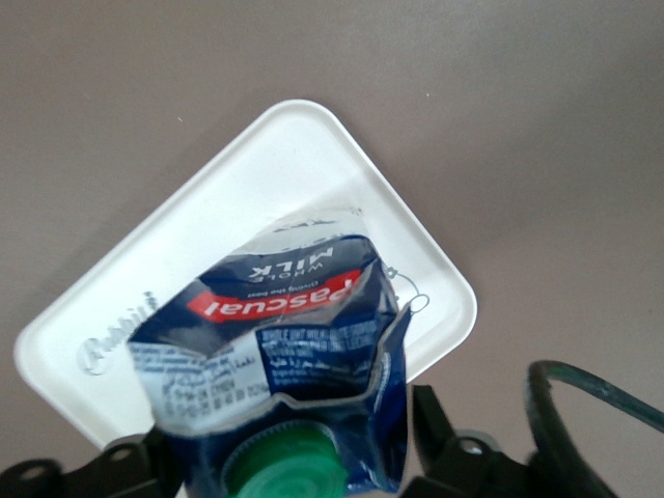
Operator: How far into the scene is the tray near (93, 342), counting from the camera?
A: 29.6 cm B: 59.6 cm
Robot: A
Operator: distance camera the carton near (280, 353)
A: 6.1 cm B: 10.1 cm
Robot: B
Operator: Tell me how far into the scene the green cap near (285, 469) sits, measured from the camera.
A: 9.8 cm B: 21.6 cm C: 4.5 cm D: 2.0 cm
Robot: A
